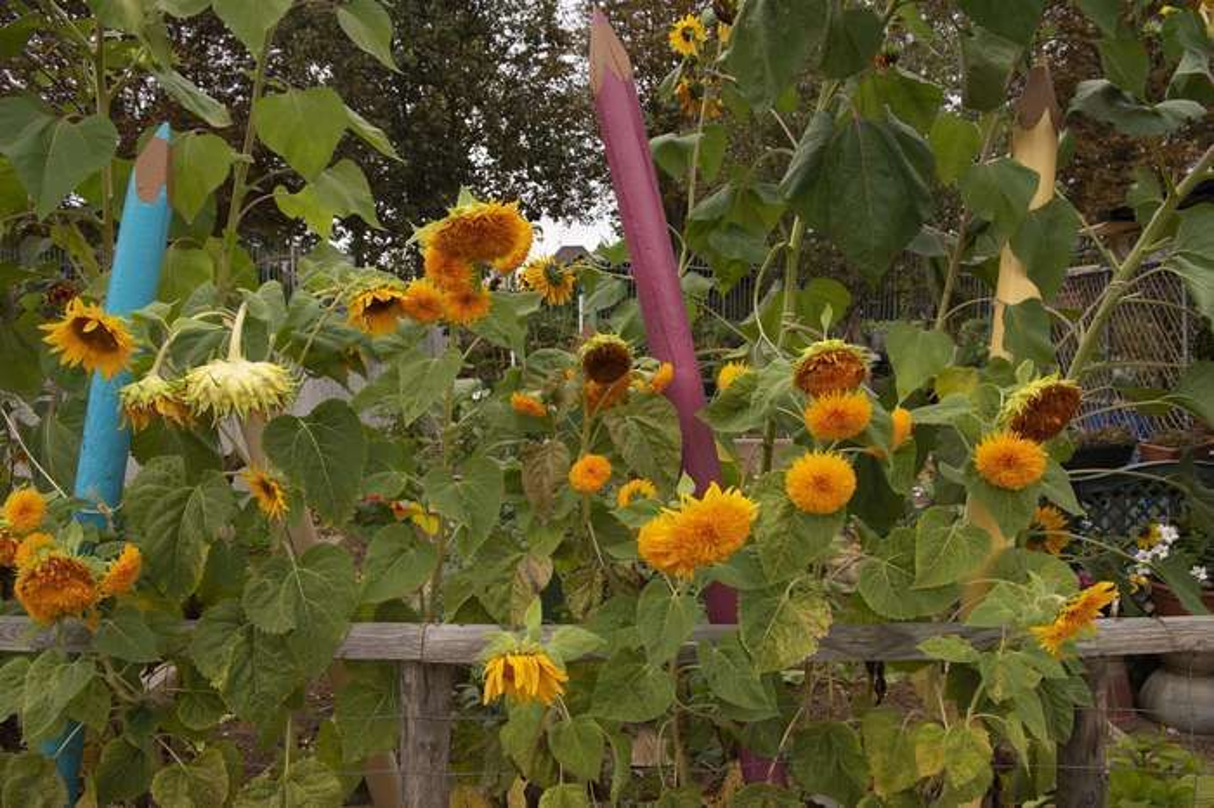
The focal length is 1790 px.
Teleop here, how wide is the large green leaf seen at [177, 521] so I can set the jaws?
Around 21 centimeters.
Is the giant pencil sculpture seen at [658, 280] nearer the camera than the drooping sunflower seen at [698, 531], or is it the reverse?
The drooping sunflower.
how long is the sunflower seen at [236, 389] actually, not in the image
Around 21 centimeters.
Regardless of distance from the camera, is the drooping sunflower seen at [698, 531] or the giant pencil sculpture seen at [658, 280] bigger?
The giant pencil sculpture.
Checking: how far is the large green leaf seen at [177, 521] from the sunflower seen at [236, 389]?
Around 49 centimeters.
